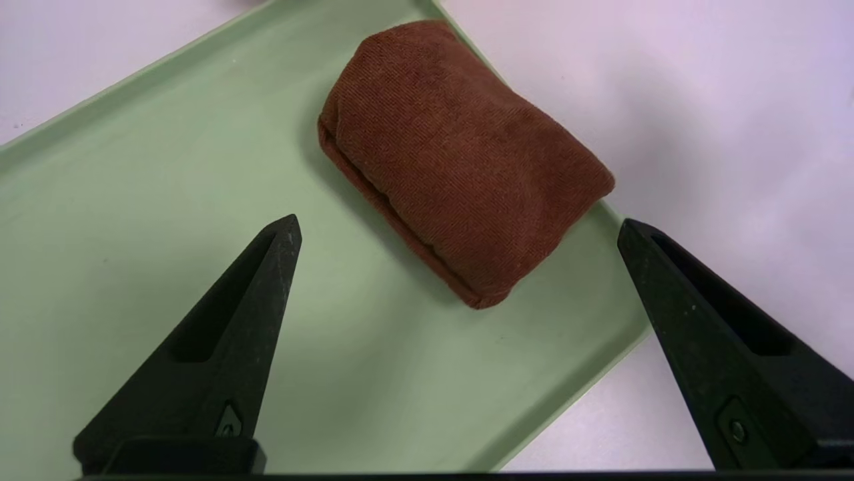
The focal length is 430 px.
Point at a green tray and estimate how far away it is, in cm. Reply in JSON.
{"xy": [121, 201], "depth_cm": 22.0}
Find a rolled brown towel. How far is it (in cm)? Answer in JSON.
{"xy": [461, 153], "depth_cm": 17.8}
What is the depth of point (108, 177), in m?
0.222
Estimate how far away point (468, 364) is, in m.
0.220
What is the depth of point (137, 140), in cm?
22.7
